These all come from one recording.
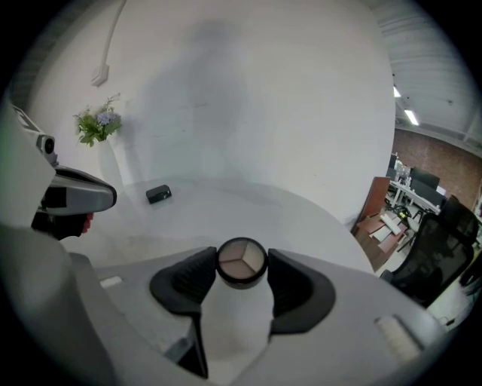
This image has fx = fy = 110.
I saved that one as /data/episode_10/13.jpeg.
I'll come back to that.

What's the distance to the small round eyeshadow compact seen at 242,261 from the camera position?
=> 8.8 cm
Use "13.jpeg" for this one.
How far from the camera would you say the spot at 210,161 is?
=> 42.3 cm
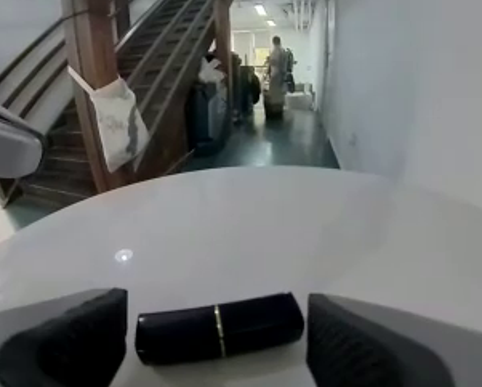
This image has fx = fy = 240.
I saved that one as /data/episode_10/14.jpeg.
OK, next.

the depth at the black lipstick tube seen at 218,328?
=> 11.0 cm
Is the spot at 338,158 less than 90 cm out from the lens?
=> no
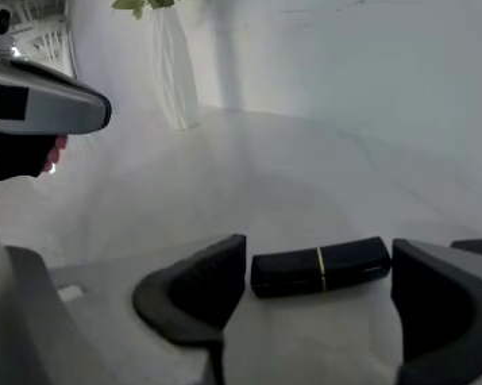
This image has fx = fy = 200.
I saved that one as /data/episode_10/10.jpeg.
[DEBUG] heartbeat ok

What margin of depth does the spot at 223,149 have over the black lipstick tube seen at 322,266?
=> 18.9 cm
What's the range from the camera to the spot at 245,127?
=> 32.6 cm
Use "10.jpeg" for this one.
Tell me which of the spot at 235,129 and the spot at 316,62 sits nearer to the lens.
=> the spot at 316,62
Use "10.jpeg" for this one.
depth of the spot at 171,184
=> 23.9 cm
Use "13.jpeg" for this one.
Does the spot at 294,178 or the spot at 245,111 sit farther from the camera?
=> the spot at 294,178
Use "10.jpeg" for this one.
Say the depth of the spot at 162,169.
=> 27.1 cm
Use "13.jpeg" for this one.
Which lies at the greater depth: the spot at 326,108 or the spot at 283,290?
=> the spot at 326,108
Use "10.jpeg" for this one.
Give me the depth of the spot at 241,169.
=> 23.1 cm
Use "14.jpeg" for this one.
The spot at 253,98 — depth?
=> 344.4 cm
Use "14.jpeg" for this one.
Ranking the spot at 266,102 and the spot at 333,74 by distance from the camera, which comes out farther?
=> the spot at 266,102
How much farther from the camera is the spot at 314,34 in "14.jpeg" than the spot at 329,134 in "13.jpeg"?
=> 278.4 cm
